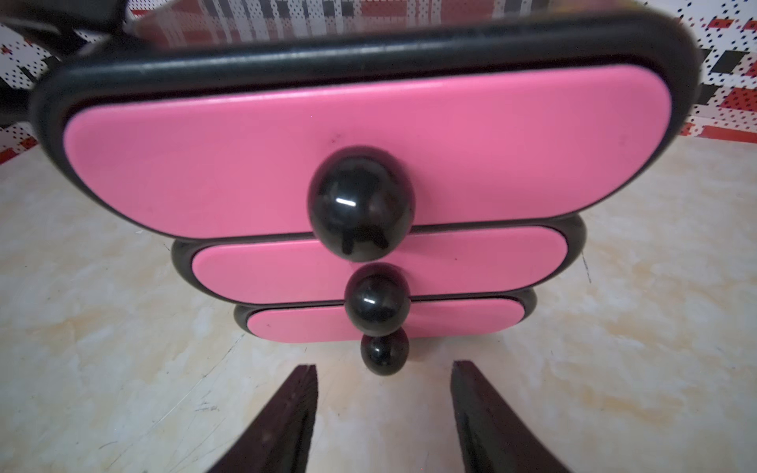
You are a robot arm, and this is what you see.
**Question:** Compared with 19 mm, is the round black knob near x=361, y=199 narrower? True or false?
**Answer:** False.

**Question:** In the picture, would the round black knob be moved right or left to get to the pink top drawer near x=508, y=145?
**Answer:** Right.

